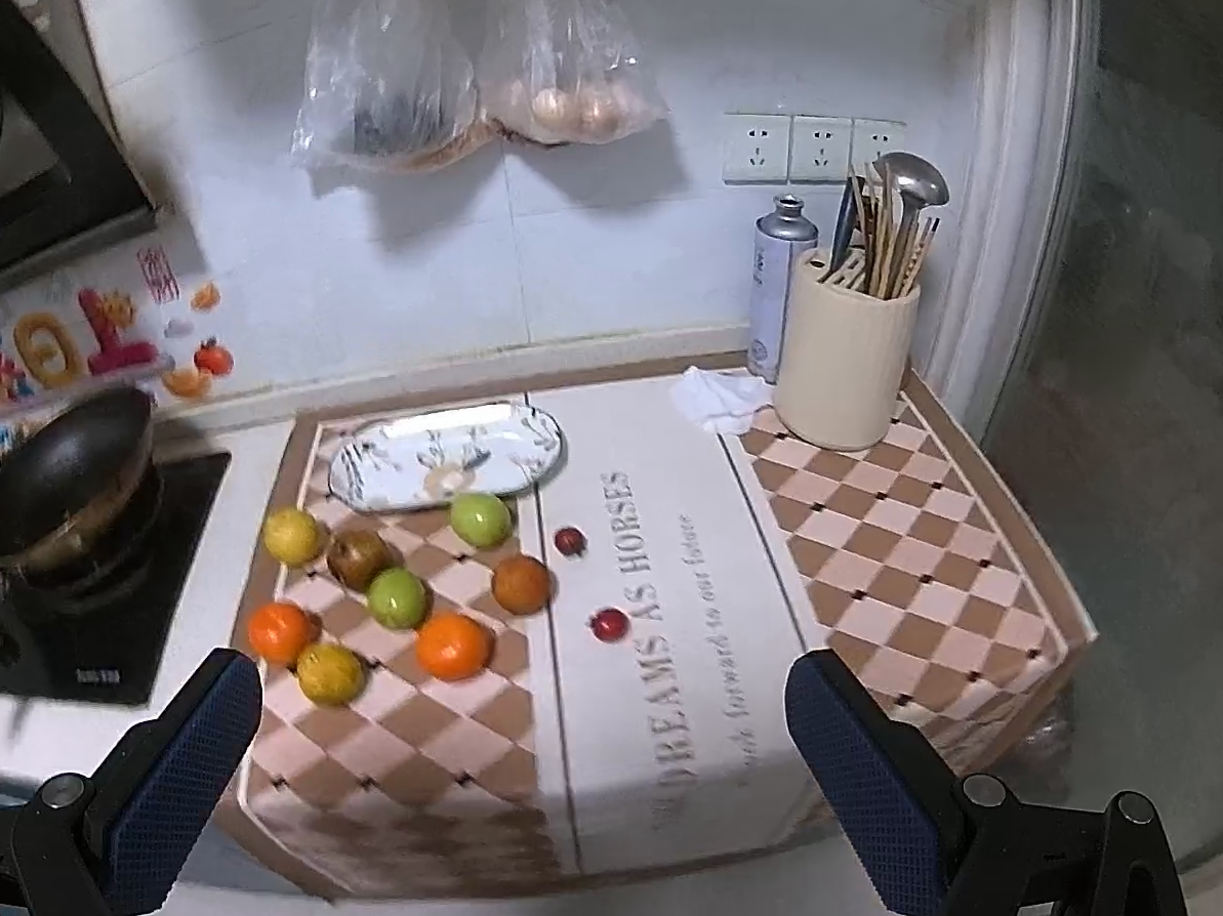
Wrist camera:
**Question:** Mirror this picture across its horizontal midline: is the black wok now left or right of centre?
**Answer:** left

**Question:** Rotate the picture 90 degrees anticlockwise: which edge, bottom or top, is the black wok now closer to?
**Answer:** bottom

